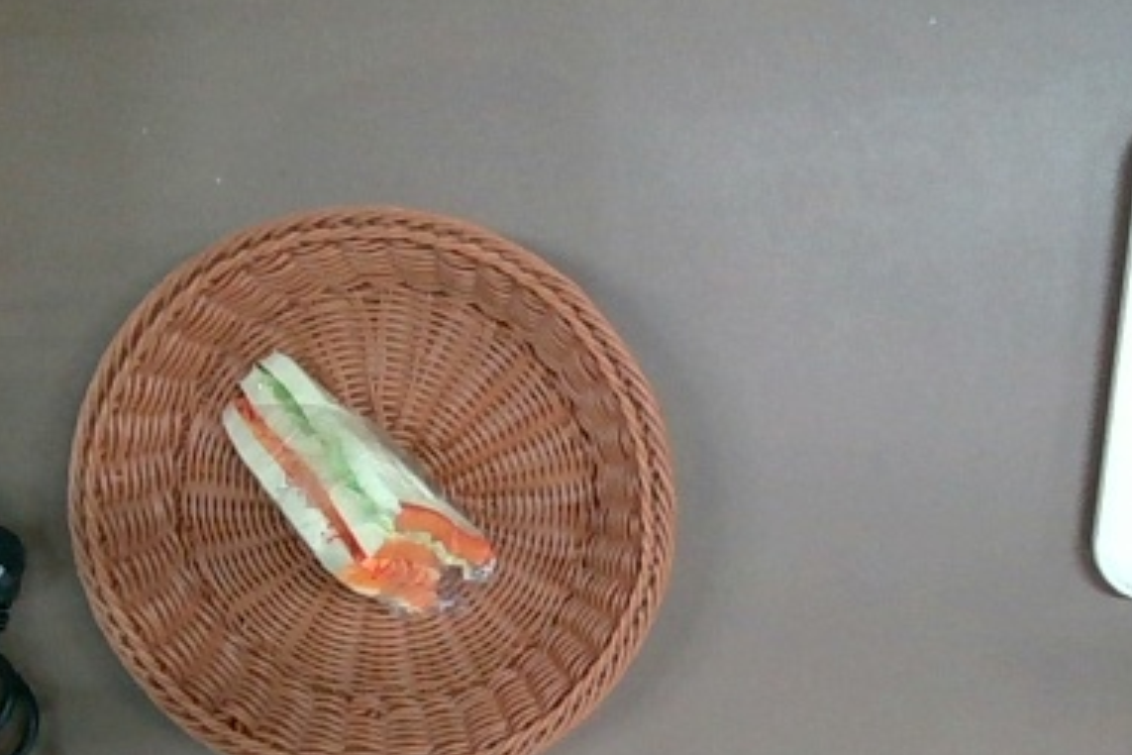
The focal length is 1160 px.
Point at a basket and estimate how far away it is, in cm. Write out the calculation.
Pixel: (432, 325)
Opposite edges: (69, 502), (672, 502)
Size in the image = 672 - 69 = 603 px
Actual size ≈ 29.0 cm
Depth = focal length * actual size / size in the image = 1160 * 29.0 / 603 = 55.8 cm
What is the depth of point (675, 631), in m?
0.637
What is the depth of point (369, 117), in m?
0.582
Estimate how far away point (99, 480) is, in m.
0.550
